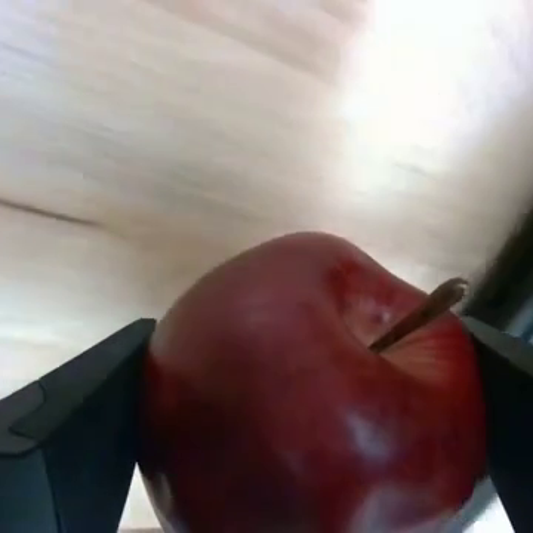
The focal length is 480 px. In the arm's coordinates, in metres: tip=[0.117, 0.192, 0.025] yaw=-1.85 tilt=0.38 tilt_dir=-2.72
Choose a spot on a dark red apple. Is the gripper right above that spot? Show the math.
Dark red apple: at (308, 369)
Where the gripper would land: (276, 253)
Error right in the picture: about -0.011 m (as if seen from straight overhead; perspective puts the point's pixel right of the landing spot)
Error up in the picture: about 0.024 m (as if seen from straight overhead; perspective puts the point's pixel below the landing spot)
Picture right, in the arm's axes = (cos(yaw), sin(yaw)) = (cos(-1.85), sin(-1.85)) = (-0.276, -0.961)
Picture up, in the arm's axes = (-sin(yaw), cos(yaw)) = (0.961, -0.276)
Move = error right * picture right + error up * picture up = -0.011 * (-0.276, -0.961) + 0.024 * (0.961, -0.276) = (0.026, 0.004) m
Goal = tip + move = (0.117, 0.192) + (0.026, 0.004) = (0.143, 0.196) m
Distance to move = sqrt(0.026^2 + 0.004^2) = 0.026 m
Lined up (within 0.02 m)? 0.026 >= 0.02, so no
